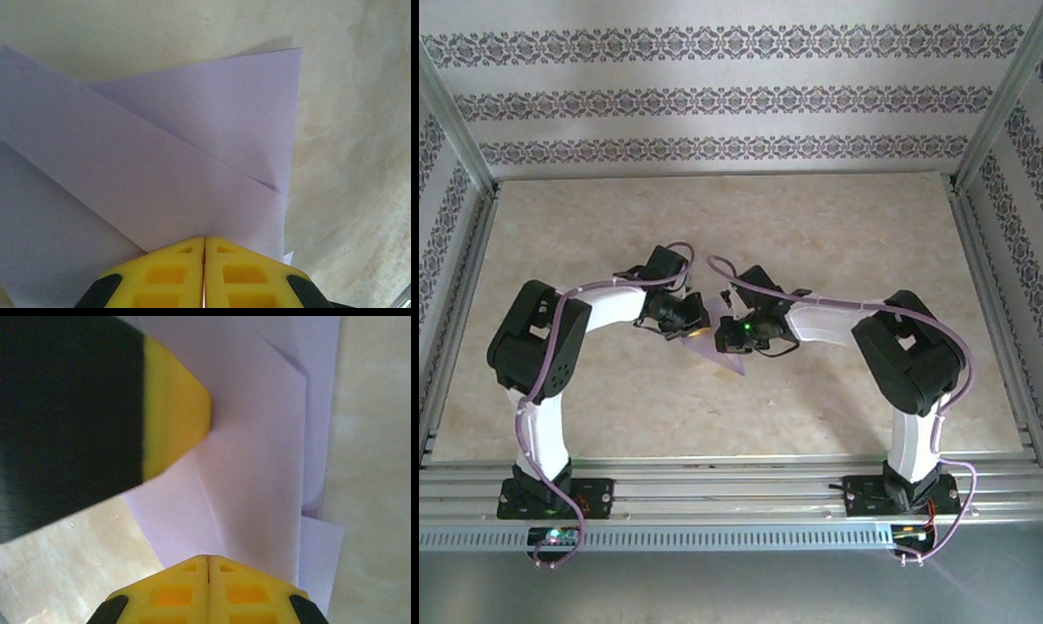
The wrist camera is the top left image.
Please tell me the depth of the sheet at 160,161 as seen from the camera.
7.0 centimeters.

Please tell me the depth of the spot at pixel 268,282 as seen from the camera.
6.1 centimeters.

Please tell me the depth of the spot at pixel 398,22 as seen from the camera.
11.9 centimeters.

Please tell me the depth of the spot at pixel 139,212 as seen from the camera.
7.2 centimeters.

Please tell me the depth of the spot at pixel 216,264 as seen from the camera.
6.9 centimeters.

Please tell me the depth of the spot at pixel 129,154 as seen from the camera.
6.4 centimeters.

